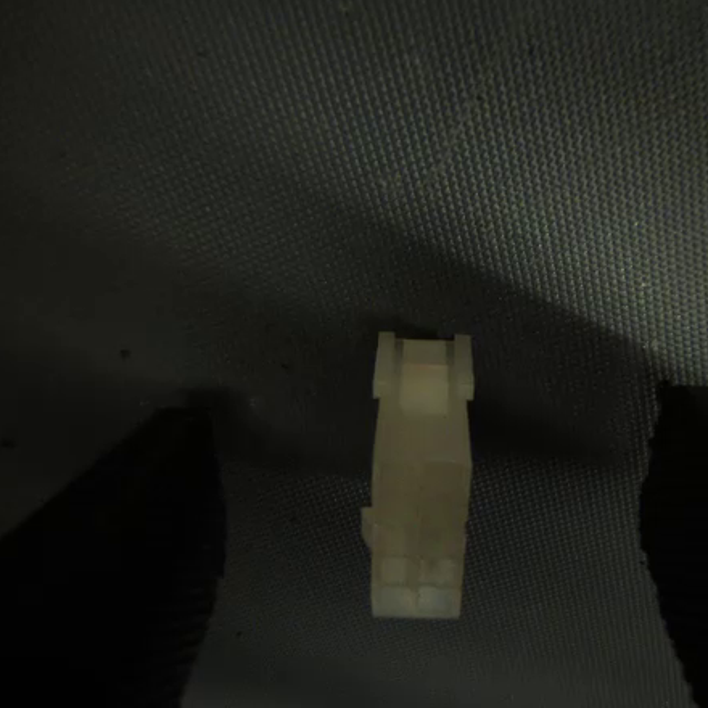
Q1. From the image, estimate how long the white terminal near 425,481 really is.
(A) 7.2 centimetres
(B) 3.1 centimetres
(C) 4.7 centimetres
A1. (B) 3.1 centimetres

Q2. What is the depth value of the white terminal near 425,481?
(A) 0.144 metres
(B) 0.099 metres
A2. (B) 0.099 metres

